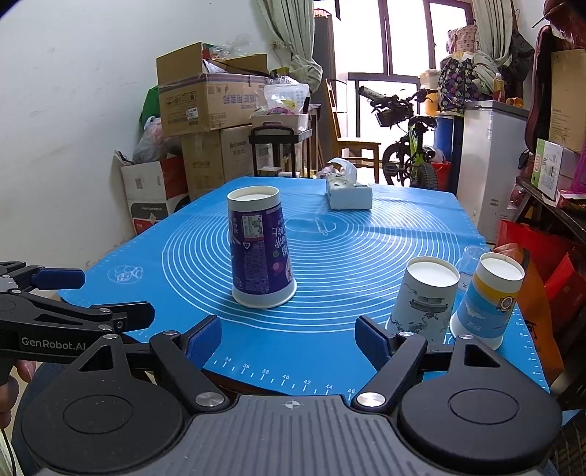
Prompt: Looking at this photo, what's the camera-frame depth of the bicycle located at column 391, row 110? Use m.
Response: 1.398 m

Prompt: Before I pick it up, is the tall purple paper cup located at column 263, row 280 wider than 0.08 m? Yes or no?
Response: no

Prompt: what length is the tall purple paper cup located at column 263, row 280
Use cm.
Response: 13.6 cm

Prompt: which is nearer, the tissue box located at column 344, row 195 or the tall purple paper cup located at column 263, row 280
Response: the tall purple paper cup

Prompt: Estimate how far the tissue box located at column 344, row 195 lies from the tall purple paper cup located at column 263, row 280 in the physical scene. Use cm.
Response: 33.1 cm

